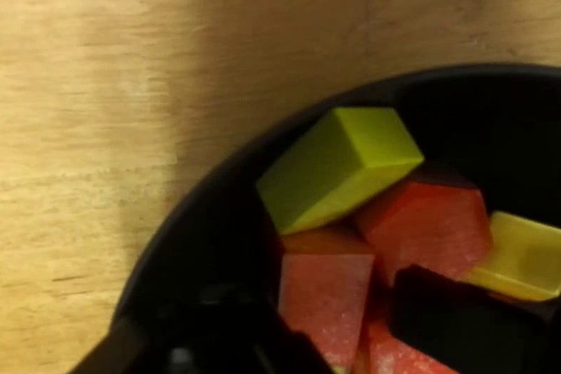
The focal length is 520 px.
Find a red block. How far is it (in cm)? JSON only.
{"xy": [421, 222], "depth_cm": 14.9}
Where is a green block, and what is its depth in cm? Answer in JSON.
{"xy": [355, 155], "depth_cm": 13.1}
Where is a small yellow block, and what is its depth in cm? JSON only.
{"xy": [525, 269], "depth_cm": 16.0}
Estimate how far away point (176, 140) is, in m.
0.170
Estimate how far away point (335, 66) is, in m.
0.164
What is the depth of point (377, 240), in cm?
15.0
